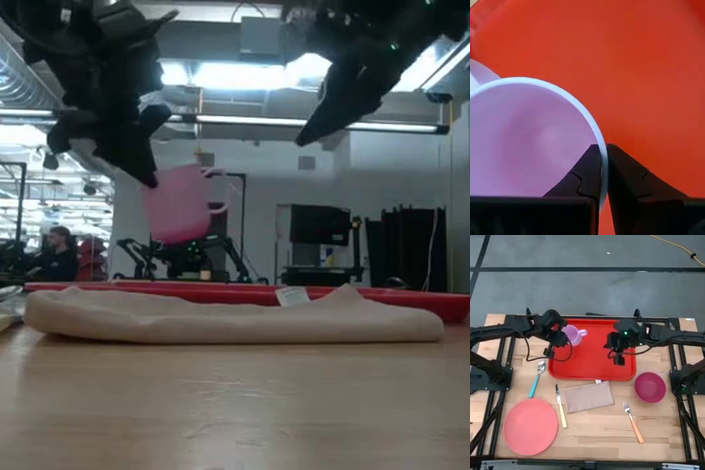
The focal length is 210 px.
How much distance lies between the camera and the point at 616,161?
0.085 meters

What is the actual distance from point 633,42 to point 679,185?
0.172 m

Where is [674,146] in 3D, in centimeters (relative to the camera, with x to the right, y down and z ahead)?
(9.1, 3.1, 22.7)

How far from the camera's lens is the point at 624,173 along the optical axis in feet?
0.243

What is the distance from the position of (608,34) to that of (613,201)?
9.50 inches

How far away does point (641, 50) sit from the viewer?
258mm

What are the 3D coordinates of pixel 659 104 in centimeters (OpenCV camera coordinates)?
(8.0, -1.4, 24.0)

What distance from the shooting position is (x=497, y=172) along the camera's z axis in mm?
133

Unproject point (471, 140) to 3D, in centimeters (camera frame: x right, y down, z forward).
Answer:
(-6.7, 1.3, 11.7)

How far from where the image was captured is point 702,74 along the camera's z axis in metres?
0.229

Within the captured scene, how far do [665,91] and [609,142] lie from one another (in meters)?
0.086

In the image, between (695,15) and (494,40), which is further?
(494,40)

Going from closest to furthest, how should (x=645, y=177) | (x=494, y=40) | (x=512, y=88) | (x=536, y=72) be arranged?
1. (x=645, y=177)
2. (x=512, y=88)
3. (x=536, y=72)
4. (x=494, y=40)

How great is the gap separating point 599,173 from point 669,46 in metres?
0.218

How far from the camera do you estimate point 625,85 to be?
25.9 cm

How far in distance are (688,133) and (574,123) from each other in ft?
0.445

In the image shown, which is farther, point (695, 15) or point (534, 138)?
point (695, 15)

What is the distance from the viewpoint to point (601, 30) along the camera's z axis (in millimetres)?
283

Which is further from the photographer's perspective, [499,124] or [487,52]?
[487,52]

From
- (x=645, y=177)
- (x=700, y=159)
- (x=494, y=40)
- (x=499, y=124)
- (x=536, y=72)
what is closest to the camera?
(x=645, y=177)

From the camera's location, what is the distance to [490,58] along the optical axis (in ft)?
1.168

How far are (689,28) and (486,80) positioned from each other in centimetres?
22.3

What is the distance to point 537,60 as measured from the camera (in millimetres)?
316
